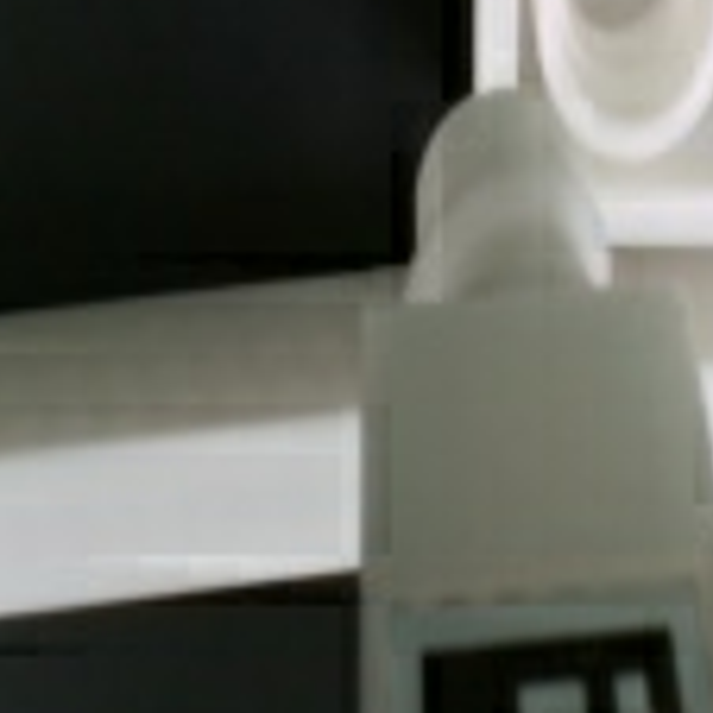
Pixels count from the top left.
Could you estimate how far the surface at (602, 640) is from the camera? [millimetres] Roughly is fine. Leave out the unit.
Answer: 74
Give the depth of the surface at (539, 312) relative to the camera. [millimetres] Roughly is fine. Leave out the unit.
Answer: 88
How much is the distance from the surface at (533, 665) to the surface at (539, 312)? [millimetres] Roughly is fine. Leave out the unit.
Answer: 21
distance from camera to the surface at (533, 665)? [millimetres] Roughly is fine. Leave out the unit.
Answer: 74
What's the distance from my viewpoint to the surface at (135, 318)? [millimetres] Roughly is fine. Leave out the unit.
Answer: 209
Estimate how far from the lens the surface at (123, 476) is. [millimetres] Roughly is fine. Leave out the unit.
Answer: 190
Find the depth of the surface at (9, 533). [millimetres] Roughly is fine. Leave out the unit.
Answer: 195
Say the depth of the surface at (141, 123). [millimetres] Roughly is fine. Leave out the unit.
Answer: 201
